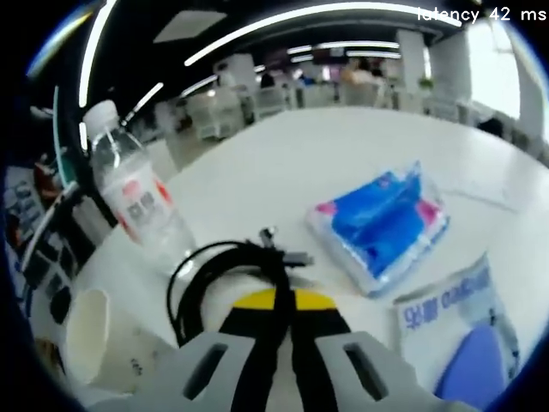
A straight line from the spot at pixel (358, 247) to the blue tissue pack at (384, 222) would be 4 cm long.
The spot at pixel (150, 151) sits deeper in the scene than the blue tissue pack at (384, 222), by 118 cm.
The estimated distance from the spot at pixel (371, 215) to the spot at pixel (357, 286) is 6 cm.
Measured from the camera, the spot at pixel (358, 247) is 12 cm away.
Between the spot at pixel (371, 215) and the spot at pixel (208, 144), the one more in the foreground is the spot at pixel (371, 215).
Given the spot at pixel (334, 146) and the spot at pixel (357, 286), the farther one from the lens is the spot at pixel (334, 146).
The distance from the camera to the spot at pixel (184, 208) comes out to 26 cm.
